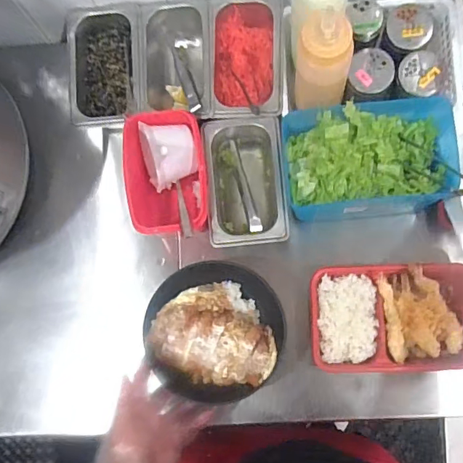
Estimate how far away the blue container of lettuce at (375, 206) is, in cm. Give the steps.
Edges: (283, 168), (458, 151)
Real span: about 22.8 cm
Apparent span = sqrt((458 - 283)^2 + (168 - 151)^2) = 176 px
Focal length: about 460 px
Depth = focal length * real span / apparent span = 460 * 22.8 / 176 = 59.6 cm
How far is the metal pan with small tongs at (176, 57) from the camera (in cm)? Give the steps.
Edges: (195, 0), (197, 117)
Real span: about 16.8 cm
Apparent span = sqrt((197 - 195)^2 + (117 - 0)^2) = 117 px
Depth = focal length * real span / apparent span = 460 * 16.8 / 117 = 66.1 cm
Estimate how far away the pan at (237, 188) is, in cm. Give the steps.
Edges: (242, 118), (252, 245)
Real span: about 17.5 cm
Apparent span = sqrt((252 - 242)^2 + (245 - 118)^2) = 127 px
Depth = focal length * real span / apparent span = 460 * 17.5 / 127 = 63.4 cm
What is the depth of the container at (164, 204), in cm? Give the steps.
Edges: (165, 110), (165, 235)
Real span: about 17.2 cm
Apparent span = 235 - 110 = 125 px
Depth = focal length * real span / apparent span = 460 * 17.2 / 125 = 63.3 cm
